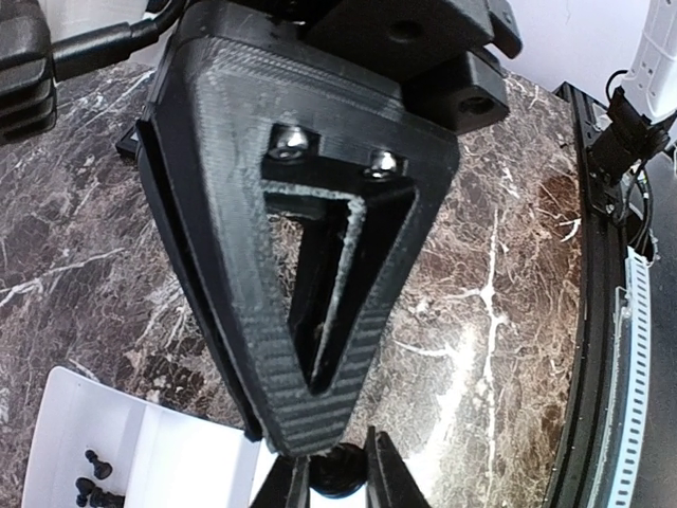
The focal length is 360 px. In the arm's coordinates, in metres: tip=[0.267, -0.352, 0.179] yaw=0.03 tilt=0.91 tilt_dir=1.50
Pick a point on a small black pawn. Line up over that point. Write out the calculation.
Small black pawn: pixel (102, 468)
Going straight down, the gripper lands at: (308, 438)
Error right in the image ~ -0.151 m
Error up in the image ~ -0.037 m
Image right, in the arm's axes = (cos(yaw), sin(yaw)) = (cos(0.03), sin(0.03)) = (1.000, 0.030)
Image up, in the arm's axes = (-sin(yaw), cos(yaw)) = (-0.030, 1.000)
Move = error right * image right + error up * image up = -0.151 * (1.000, 0.030) + (-0.037) * (-0.030, 1.000) = (-0.150, -0.042) m
Target = tip + move = (0.267, -0.352) + (-0.150, -0.042) = (0.117, -0.394) m
Length of the move = sqrt((-0.150)**2 + (-0.042)**2) = 0.156 m
Lined up before the move (within 0.02 m)? 0.156 >= 0.02, so no
